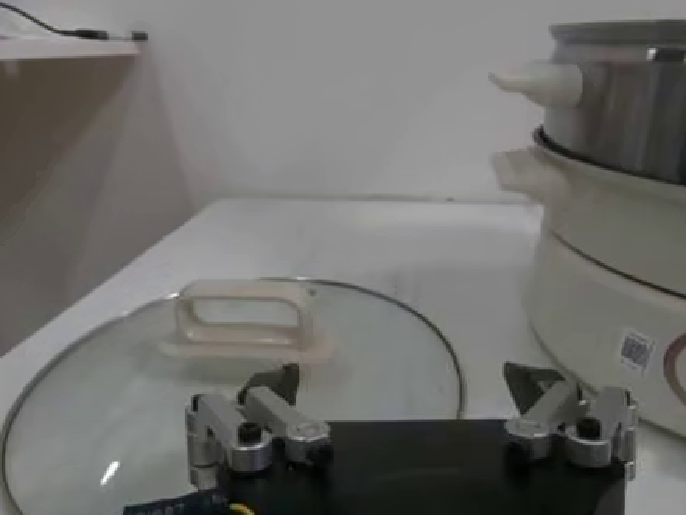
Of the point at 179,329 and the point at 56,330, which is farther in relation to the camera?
the point at 56,330

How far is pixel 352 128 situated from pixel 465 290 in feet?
1.061

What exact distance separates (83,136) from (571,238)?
0.699 m

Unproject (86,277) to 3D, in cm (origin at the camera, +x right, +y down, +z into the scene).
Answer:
(-41.3, 3.2, 85.0)

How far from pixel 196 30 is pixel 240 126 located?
0.133m

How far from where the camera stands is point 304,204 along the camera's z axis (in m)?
0.715

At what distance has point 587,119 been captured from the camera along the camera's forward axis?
281 mm

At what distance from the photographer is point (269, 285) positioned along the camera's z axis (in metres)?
0.324

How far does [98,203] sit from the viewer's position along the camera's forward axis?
0.794m

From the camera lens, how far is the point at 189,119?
726mm

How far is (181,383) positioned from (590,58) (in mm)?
323

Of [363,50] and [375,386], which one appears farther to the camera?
[363,50]

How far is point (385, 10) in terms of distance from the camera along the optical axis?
630 mm

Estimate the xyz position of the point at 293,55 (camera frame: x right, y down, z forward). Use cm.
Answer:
(-6.4, -26.4, 67.1)

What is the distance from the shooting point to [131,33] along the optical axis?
0.685 meters

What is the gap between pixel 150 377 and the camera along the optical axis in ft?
1.172

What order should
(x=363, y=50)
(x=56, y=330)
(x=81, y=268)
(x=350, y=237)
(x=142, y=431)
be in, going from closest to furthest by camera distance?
(x=142, y=431) < (x=56, y=330) < (x=350, y=237) < (x=363, y=50) < (x=81, y=268)

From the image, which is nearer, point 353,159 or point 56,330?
point 56,330

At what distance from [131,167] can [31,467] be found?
55.6cm

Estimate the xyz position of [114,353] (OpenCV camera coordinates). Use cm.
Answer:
(-16.6, 7.0, 38.4)

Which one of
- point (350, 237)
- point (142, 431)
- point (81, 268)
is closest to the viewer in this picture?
point (142, 431)

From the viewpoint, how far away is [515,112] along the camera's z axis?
2.138ft

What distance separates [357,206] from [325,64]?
190mm
